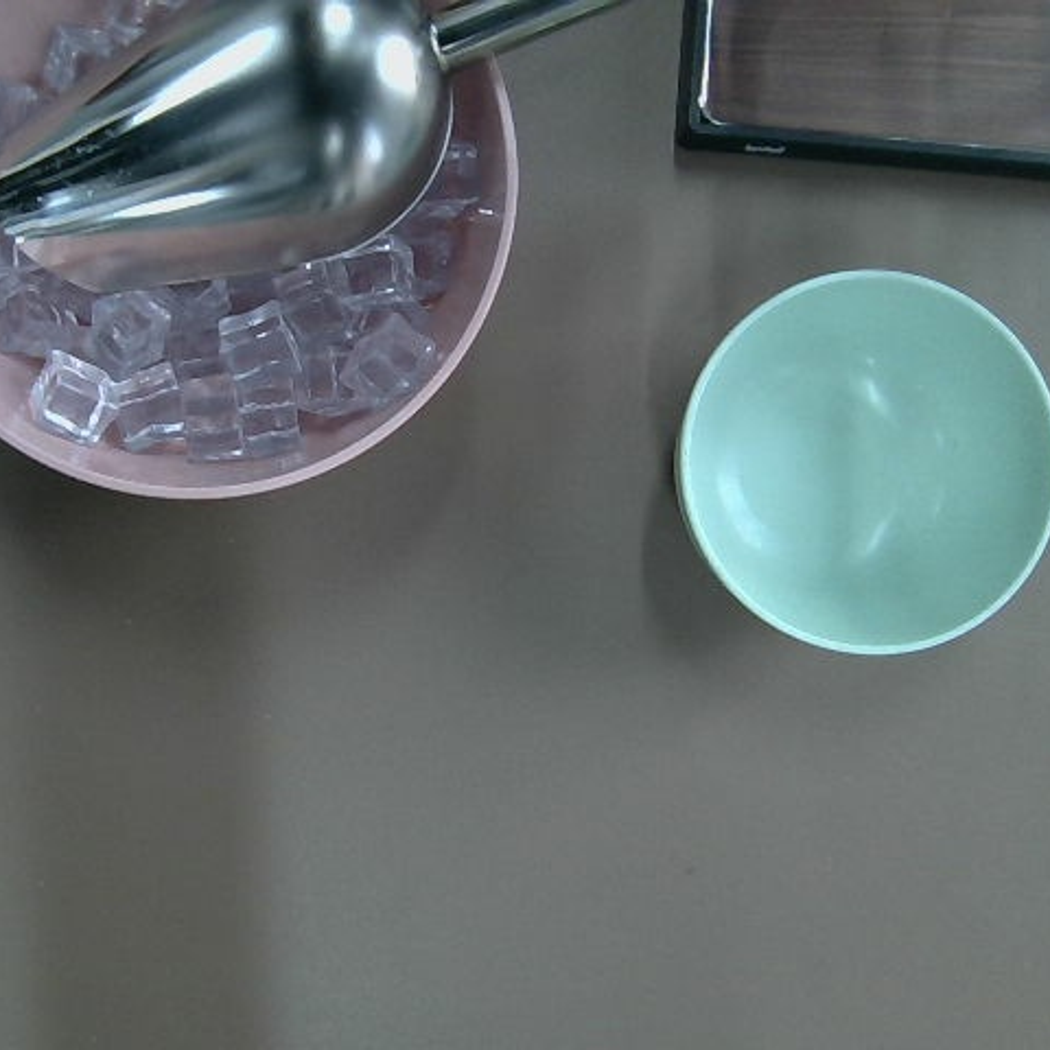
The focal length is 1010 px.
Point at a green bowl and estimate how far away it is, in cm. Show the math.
Position in the image: (869, 442)
Edges: (788, 630), (957, 292)
Apparent size = √((957 − 788)² + (630 − 292)²) = 378 px
True size ≈ 13.3 cm
Depth = focal length × true size / apparent size = 1010 × 13.3 / 378 = 35.5 cm
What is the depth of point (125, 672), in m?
0.399
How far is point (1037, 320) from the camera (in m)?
0.409
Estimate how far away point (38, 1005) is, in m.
0.394
